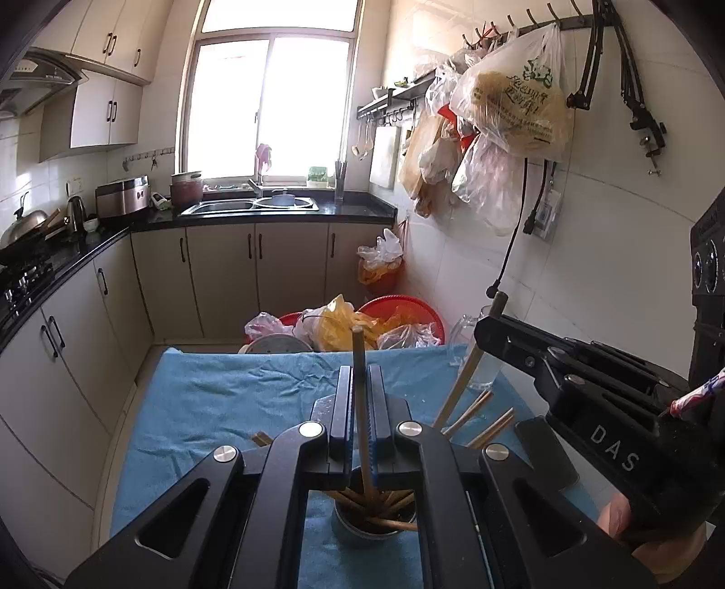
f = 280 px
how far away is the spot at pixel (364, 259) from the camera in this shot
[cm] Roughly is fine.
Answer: 128 cm
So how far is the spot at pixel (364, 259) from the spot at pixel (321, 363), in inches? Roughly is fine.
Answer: 33 in
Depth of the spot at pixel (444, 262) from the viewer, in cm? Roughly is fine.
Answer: 97 cm
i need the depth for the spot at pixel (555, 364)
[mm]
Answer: 87 mm
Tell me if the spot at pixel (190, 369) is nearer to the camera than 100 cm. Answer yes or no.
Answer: yes
